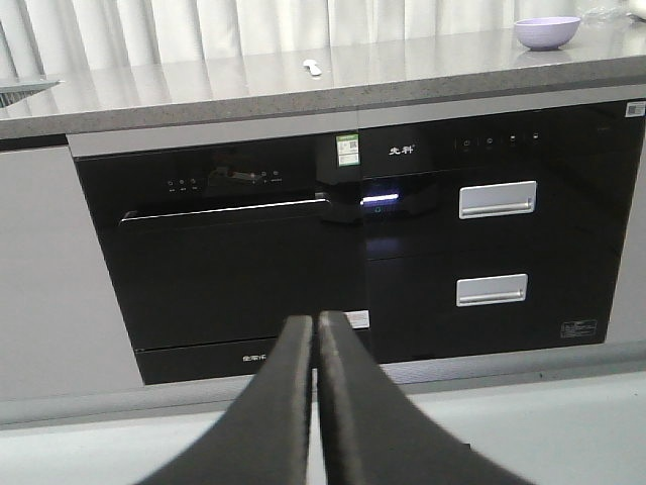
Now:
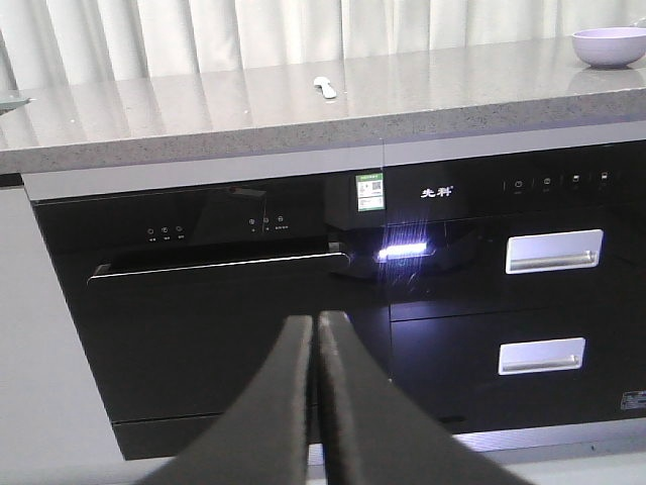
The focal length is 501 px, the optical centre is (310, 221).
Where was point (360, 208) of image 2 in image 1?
[340, 163]
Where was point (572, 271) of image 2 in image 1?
[513, 216]
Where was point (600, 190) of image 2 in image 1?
[533, 148]
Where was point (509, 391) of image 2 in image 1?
[466, 321]
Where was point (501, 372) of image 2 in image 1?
[458, 304]
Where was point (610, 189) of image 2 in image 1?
[541, 147]
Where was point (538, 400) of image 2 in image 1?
[491, 330]
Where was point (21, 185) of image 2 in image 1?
[65, 144]
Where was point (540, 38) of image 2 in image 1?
[499, 29]
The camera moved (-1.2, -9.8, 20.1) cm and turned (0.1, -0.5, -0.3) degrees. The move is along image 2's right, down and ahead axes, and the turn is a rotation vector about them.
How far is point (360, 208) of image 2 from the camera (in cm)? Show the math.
Same point in image 1: (340, 163)
Lens distortion: small
Corrected for the turn = (340, 163) rotated by (-0.1, 0.5, 0.3) degrees = (345, 164)
Disparity in y = 164 - 208 = -44 px
Pixels from centre = 164 - 221 = -57 px
Depth = (focal length * move down - pixels from centre * move ahead) / disparity = (501 * (-9.8) - (-57) * 20.1) / (-44) = (-4909.8 - (-1145.7)) / (-44) = -3764.1 / (-44) = 85.5 cm
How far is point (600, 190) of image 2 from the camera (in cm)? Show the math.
Same point in image 1: (533, 148)
Lens distortion: small
Corrected for the turn = (533, 148) rotated by (-0.1, 0.5, 0.3) degrees = (539, 150)
Disparity in x = 539 - 600 = -61 px
Pixels from centre = 539 - 310 = 229 px
Depth = (focal length * move right - pixels from centre * move ahead) / disparity = (501 * (-1.2) - 229 * 20.1) / (-61) = (-601.2 - 4602.9) / (-61) = -5204.1 / (-61) = 85.3 cm
